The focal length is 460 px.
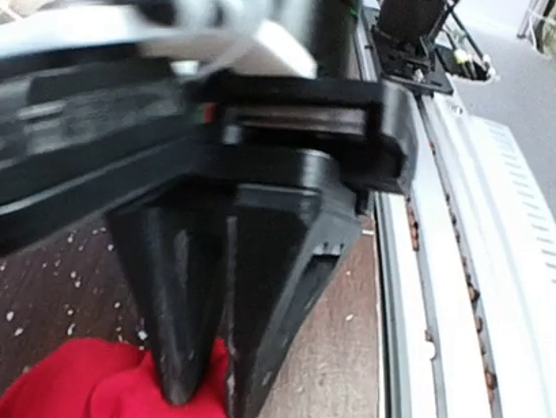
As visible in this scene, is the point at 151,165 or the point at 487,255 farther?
the point at 487,255

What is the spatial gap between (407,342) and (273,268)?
4.61 inches

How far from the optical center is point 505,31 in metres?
0.600

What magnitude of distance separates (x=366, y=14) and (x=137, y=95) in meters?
0.496

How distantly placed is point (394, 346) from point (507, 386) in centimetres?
6.0

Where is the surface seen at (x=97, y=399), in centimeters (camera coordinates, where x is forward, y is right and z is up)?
(13.4, -6.0, -6.3)

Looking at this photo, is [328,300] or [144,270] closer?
[144,270]

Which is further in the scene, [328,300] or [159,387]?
[328,300]

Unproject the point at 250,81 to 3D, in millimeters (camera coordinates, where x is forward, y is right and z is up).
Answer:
(109, -6, 31)

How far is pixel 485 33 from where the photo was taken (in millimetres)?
569

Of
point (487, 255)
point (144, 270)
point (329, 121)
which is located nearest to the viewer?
point (329, 121)

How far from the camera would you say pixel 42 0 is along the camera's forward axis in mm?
309

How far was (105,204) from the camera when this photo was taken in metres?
0.063

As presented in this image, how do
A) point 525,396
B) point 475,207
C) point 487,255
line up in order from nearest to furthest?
1. point 525,396
2. point 487,255
3. point 475,207

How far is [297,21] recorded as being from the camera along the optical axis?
0.396 ft

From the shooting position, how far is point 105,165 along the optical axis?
0.061 m

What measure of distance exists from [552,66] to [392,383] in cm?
56.0

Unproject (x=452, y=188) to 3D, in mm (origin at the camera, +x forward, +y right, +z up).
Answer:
(287, 115, 14)

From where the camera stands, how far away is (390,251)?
23.9 centimetres

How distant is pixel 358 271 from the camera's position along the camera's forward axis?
0.224 meters

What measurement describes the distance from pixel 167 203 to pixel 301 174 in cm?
4.3

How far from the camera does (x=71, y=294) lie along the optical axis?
187 millimetres
